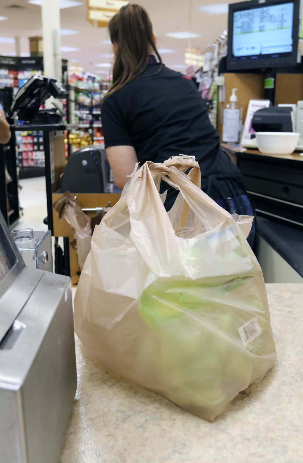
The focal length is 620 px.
A string stretched from the bottle on shelf @ column 232, row 120 to the surface at column 256, row 318 would measure 1.43 m.
The receipt printer @ column 273, row 119 and the white plastic grocery bag @ column 176, row 295 sit about 1.24 m from each other.
In this image, the depth of the bottle on shelf @ column 232, row 120 is roughly 2.40 m.
The receipt printer lies at roughly 2.13 m from the camera.
Of the two, the white plastic grocery bag @ column 176, row 295 and the surface at column 271, row 19, the farther is the surface at column 271, row 19.
From the viewpoint of this photo, the surface at column 204, row 248 is 1.08 m away.
